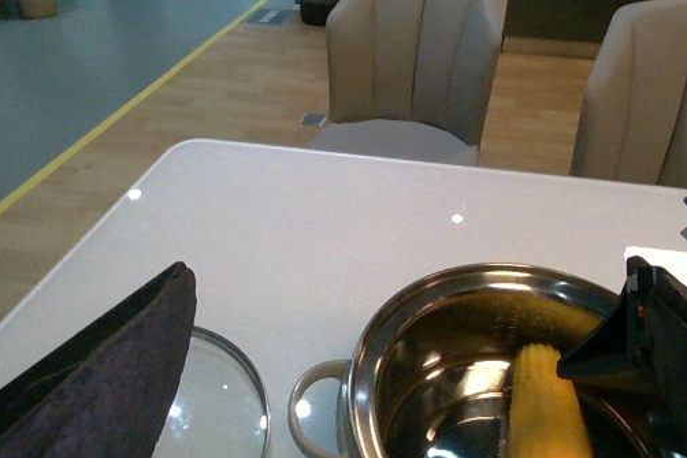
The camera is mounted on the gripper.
Q: Where in the image can you see the corn?
A: <548, 425>
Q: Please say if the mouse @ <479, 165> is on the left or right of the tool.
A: No mouse visible
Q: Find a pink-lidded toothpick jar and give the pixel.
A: Can't see any pink-lidded toothpick jar
